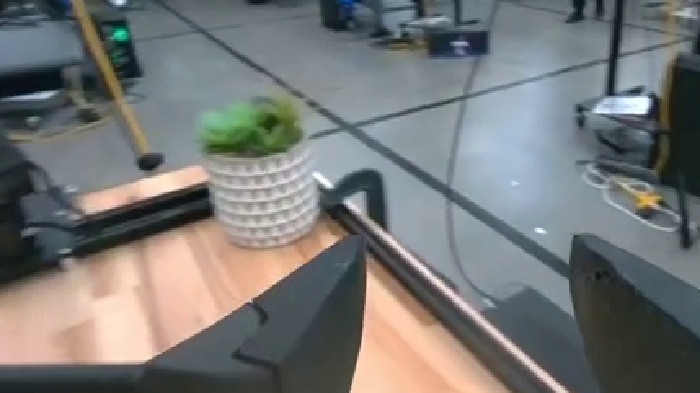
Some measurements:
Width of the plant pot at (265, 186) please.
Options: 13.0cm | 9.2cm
13.0cm
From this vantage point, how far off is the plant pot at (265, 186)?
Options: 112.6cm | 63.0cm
63.0cm
